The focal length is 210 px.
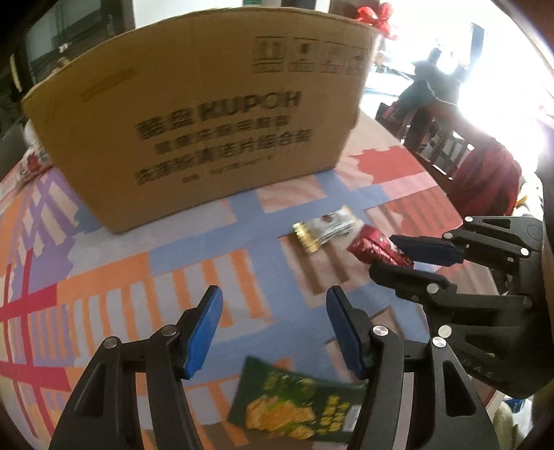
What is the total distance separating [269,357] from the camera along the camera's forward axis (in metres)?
0.12

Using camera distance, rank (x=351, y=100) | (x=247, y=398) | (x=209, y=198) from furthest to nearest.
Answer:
(x=209, y=198) > (x=351, y=100) > (x=247, y=398)

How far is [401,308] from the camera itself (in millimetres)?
141

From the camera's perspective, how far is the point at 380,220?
181 mm

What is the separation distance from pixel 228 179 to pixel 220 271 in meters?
0.07

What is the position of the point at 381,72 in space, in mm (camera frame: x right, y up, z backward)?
(1209, 1843, -1650)

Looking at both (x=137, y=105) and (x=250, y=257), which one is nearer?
(x=137, y=105)

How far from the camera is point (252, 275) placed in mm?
150

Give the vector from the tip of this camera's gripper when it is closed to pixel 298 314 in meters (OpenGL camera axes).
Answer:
(0.017, -0.019, -0.008)

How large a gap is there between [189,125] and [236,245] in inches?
3.66

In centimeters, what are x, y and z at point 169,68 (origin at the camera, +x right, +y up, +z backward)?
(-5.1, 8.1, -6.9)

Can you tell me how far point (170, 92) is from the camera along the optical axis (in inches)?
3.22

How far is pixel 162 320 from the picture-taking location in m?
0.13

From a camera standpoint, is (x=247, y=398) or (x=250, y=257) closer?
(x=247, y=398)

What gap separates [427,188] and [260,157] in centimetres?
20.9

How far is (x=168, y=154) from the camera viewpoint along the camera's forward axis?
0.12 metres

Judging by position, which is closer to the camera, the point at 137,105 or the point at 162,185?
the point at 137,105

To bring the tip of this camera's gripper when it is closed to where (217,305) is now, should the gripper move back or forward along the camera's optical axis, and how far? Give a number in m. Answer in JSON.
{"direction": "back", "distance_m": 0.023}

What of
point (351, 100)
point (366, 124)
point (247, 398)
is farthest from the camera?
point (366, 124)

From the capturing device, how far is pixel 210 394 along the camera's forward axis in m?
0.11

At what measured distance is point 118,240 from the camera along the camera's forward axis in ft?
0.50

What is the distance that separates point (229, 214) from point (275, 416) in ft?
0.51

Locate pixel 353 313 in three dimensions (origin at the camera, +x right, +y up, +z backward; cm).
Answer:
(3.5, -3.5, -8.7)

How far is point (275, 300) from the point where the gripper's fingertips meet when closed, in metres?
0.01

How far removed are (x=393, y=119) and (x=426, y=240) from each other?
17.65 inches

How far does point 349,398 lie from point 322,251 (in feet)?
0.37

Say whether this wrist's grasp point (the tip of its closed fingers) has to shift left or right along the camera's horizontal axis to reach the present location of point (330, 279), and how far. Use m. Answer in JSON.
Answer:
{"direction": "right", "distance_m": 0.042}
